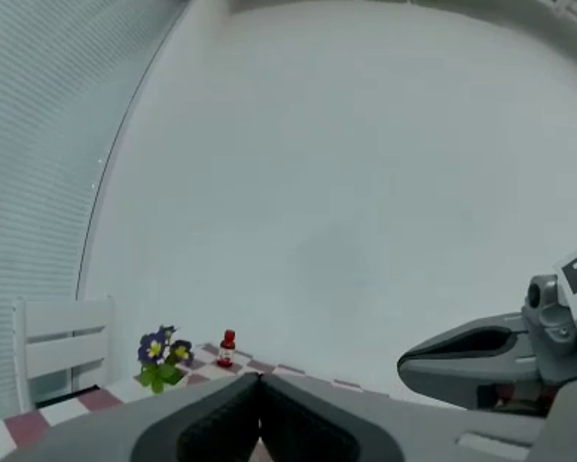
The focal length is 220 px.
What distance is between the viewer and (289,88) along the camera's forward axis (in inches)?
34.64

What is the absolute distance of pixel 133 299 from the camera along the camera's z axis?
0.752 meters

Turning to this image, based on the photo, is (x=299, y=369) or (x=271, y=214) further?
(x=271, y=214)

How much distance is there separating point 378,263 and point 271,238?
1.140ft

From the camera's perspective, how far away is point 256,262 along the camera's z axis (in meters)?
0.731

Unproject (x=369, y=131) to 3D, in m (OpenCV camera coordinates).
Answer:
(0.289, -0.356, 0.775)

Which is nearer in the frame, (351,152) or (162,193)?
(351,152)

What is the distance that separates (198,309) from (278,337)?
307 mm

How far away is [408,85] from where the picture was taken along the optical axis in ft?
2.619

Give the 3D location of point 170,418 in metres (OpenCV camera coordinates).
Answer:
(-0.038, 0.062, 0.052)

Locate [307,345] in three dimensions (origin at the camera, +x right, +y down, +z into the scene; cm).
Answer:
(6.5, 35.3, 64.3)

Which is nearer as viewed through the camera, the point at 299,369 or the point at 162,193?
the point at 299,369

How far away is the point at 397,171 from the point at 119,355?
1.233 metres

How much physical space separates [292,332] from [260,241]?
314 millimetres

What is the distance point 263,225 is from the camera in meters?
0.756

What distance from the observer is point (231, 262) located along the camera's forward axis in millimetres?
745

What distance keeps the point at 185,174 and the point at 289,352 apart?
30.99 inches

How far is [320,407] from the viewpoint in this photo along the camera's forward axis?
67 millimetres

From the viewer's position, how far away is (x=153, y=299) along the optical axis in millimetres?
759

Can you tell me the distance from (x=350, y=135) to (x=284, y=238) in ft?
1.417

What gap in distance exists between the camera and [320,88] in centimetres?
85.4
